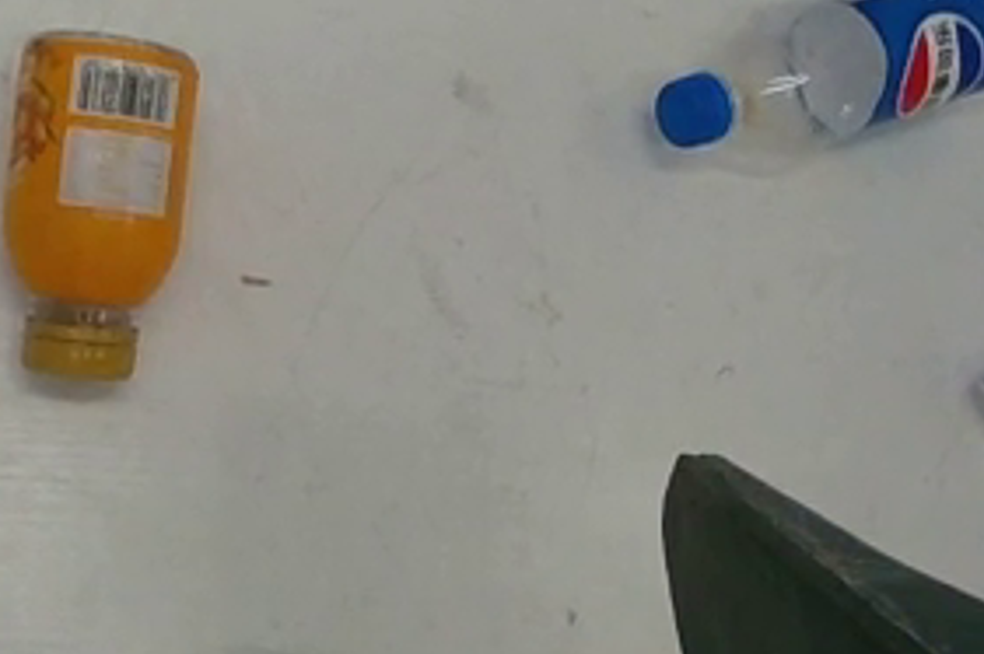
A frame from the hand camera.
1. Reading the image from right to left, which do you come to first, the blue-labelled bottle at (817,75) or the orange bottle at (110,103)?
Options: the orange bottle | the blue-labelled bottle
the blue-labelled bottle
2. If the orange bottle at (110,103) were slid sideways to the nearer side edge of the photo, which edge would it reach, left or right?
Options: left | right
left
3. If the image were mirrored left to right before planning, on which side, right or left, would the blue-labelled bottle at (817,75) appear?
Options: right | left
left
